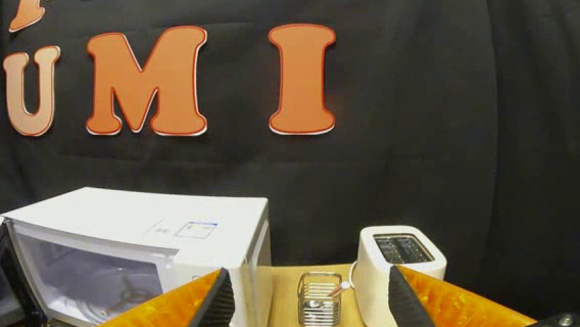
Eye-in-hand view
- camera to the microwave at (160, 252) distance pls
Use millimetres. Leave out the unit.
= 351
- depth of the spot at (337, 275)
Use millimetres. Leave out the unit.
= 579
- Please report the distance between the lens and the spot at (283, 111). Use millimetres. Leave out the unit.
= 730
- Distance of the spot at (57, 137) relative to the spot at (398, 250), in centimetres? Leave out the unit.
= 89.5
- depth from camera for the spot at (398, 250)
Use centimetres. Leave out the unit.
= 48.9
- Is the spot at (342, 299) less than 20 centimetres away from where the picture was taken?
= no
